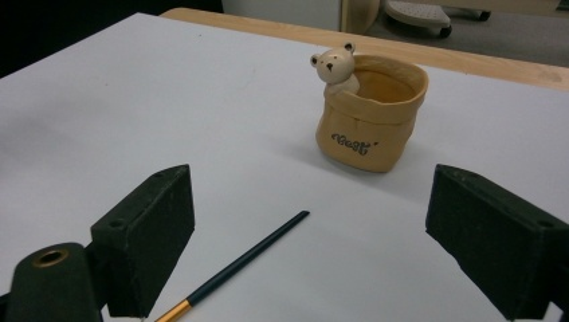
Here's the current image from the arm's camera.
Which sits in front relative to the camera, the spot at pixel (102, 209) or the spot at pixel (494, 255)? the spot at pixel (494, 255)
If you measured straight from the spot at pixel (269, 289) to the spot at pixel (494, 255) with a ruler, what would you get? around 6.0 in
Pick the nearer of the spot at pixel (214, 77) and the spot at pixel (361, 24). the spot at pixel (214, 77)
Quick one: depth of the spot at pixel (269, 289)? around 7.8 in
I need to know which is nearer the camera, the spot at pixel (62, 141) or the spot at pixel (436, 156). the spot at pixel (436, 156)
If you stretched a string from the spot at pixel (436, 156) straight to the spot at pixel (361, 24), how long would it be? around 63.1 in
